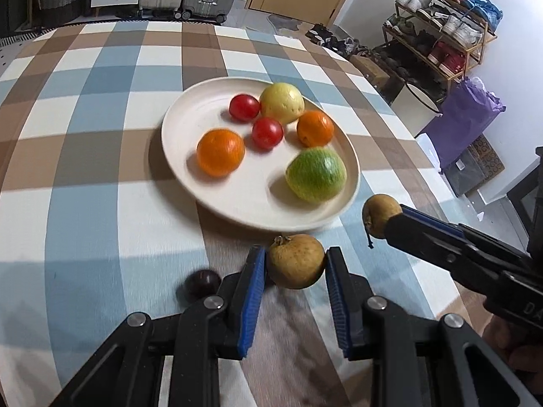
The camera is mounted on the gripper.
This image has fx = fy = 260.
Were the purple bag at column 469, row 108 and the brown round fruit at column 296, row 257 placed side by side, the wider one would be the purple bag.
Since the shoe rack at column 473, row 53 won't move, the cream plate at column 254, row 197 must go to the right in the image to meet it.
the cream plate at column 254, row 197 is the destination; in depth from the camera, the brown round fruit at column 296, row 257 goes farther
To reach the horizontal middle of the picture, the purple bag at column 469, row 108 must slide left.
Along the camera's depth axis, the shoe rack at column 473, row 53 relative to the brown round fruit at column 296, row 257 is farther.
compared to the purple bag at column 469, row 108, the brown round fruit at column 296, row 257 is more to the left in this shot.
